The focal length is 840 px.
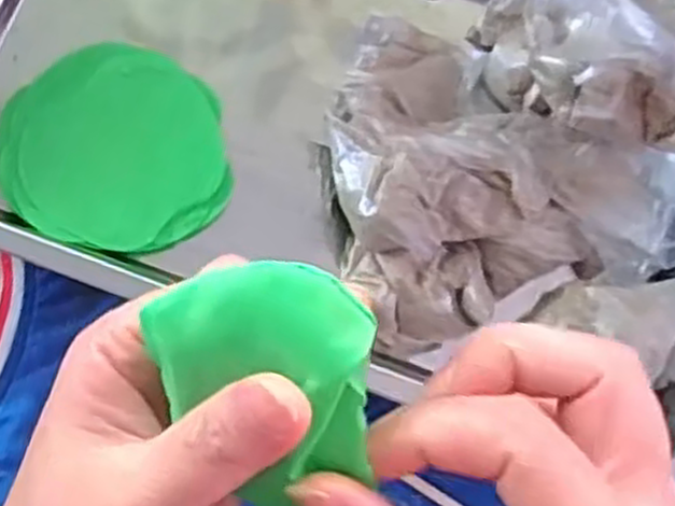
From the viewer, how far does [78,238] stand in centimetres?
35.6

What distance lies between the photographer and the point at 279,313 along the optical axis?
0.198 meters

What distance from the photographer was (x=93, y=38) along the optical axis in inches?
15.46

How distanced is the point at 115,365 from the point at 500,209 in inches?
8.25

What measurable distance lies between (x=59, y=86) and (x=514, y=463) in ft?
0.894

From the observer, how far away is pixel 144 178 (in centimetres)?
37.1

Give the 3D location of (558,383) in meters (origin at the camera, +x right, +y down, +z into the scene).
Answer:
(0.048, 0.029, 0.219)

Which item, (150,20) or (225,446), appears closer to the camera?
(225,446)

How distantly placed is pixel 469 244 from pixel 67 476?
22.3 centimetres

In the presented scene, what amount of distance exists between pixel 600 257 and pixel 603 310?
34 millimetres

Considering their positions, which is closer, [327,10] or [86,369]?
[86,369]

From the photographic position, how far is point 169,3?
16.02 inches

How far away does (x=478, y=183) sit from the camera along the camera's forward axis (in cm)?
38.0

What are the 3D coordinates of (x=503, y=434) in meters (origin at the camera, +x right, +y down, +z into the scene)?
(0.032, 0.037, 0.198)

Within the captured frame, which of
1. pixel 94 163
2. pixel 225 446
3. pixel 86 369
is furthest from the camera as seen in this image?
pixel 94 163

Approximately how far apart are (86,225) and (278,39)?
0.445 ft

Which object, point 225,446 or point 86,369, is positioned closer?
point 225,446

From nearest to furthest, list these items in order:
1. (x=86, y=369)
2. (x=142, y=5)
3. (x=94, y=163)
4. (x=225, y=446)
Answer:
(x=225, y=446) < (x=86, y=369) < (x=94, y=163) < (x=142, y=5)

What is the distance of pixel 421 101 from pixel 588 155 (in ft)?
0.238

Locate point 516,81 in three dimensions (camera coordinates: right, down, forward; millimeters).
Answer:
(77, -79, 404)

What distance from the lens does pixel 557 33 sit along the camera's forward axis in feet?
1.264

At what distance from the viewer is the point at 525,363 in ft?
0.720

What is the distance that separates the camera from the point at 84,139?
369 millimetres
